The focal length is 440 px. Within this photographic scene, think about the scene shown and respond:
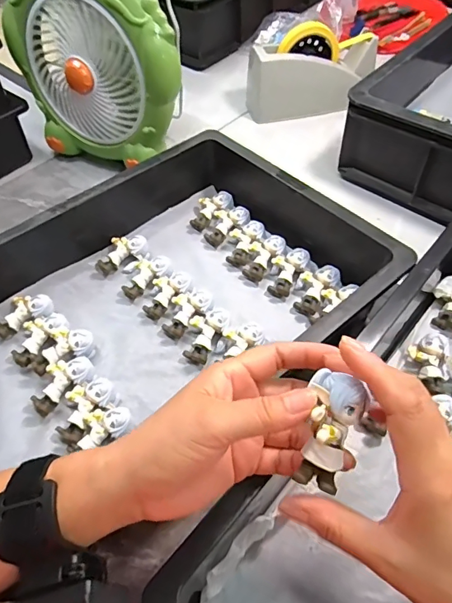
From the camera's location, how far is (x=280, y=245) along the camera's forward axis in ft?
1.64

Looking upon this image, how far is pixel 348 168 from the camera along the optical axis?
1.967 ft

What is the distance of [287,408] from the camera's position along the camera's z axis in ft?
0.74

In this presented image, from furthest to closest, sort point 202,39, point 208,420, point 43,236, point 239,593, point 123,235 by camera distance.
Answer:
point 202,39 → point 123,235 → point 43,236 → point 239,593 → point 208,420

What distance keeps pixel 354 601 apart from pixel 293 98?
2.140 ft

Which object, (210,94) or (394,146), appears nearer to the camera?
(394,146)

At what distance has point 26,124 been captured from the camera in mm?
610

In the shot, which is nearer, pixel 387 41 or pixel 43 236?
pixel 43 236

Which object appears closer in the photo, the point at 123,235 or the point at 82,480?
the point at 82,480

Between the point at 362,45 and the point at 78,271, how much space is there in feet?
1.76

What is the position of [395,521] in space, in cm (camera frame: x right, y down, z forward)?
(8.3, 10.7, 21.3)

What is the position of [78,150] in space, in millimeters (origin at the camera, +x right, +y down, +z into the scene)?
(-216, -221, 639)

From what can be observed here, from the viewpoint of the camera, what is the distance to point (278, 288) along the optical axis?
0.48 metres

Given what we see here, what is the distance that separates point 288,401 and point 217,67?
749 millimetres

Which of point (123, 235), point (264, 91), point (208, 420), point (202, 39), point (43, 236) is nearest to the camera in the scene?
point (208, 420)

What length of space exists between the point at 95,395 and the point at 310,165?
43.0 centimetres

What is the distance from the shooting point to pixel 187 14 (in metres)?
0.70

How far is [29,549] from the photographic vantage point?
22.4 centimetres

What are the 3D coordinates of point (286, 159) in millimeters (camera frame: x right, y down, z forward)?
(86, -202, 621)

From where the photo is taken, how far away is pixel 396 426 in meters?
0.21

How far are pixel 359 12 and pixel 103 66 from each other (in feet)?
1.99

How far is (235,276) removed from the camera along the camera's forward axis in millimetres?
506

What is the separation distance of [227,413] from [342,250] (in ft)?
1.08
